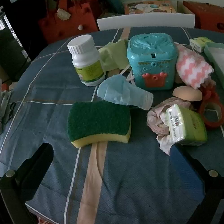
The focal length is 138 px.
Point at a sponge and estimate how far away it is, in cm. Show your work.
Pixel: (99, 122)
Edges: (67, 125), (131, 121)
Size in the image = √((131 - 67)² + (125 - 121)²) = 64 px
Real size ≈ 9.5 cm
Distance from the camera = focal length · real size / size in the image = 138 · 9.5 / 64 = 20.5 cm
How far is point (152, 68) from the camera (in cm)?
20.1
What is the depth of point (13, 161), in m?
0.210
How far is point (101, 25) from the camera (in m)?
0.502
